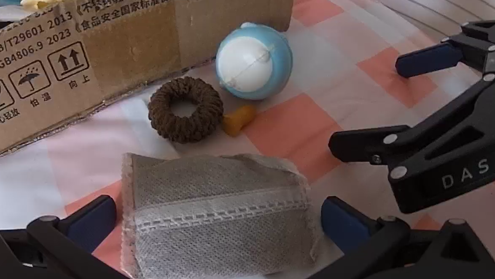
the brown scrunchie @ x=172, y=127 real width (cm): 4.1
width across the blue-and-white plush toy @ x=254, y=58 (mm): 43
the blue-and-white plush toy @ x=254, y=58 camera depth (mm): 166
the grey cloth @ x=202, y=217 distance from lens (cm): 12.9
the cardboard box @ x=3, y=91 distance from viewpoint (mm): 137
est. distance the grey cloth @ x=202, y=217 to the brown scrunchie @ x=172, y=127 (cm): 5.4
